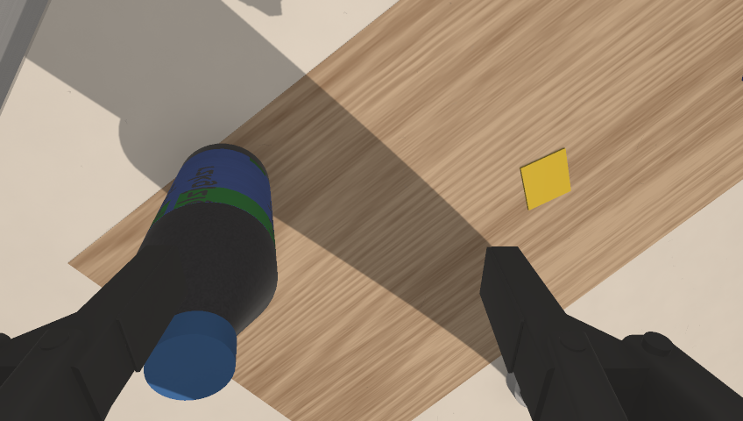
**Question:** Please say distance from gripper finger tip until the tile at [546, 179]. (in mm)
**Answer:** Approx. 322mm.

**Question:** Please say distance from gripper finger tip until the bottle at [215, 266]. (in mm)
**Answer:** Approx. 82mm.

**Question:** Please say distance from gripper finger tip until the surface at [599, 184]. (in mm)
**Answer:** Approx. 374mm.

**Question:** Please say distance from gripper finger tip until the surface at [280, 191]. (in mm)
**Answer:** Approx. 224mm.

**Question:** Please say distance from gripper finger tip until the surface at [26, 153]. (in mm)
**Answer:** Approx. 274mm.

